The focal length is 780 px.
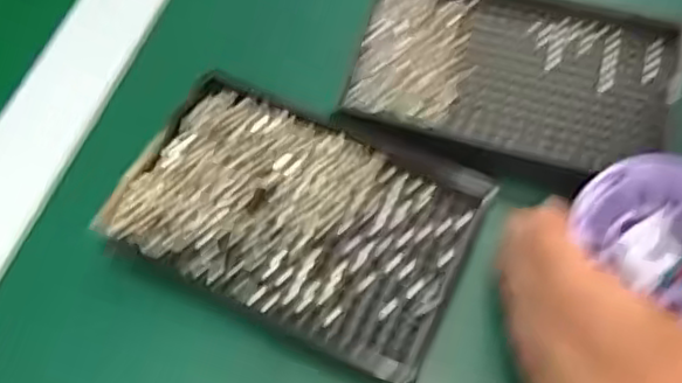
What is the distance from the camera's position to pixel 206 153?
13.10 inches

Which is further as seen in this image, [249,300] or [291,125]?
[291,125]

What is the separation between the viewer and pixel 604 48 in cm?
36.5

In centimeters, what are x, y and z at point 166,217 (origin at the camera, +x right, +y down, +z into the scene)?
(-7.2, 1.1, 31.7)

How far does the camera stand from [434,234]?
322mm

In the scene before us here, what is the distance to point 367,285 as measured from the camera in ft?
1.016

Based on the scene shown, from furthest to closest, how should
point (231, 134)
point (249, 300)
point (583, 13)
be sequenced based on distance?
point (583, 13), point (231, 134), point (249, 300)

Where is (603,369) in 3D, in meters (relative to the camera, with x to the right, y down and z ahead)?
(0.077, 0.053, 0.239)

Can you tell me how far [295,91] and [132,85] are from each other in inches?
4.17

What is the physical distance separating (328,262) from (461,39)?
0.127m

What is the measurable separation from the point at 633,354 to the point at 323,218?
130 millimetres

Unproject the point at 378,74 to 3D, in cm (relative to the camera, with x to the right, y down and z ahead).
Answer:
(1.6, -5.2, 34.8)

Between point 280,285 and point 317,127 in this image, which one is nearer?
point 280,285

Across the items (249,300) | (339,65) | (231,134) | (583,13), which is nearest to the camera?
(249,300)

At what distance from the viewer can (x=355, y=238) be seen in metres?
0.319

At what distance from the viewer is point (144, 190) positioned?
32.0cm

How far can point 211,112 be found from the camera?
34.1 cm

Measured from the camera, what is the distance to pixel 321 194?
0.325 m

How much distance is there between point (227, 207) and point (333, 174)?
4.7 cm

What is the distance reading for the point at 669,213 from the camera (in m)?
0.290

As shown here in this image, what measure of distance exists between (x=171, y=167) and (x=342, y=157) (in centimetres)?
7.2

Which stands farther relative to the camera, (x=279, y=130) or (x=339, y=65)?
(x=339, y=65)

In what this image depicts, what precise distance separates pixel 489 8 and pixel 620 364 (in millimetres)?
196
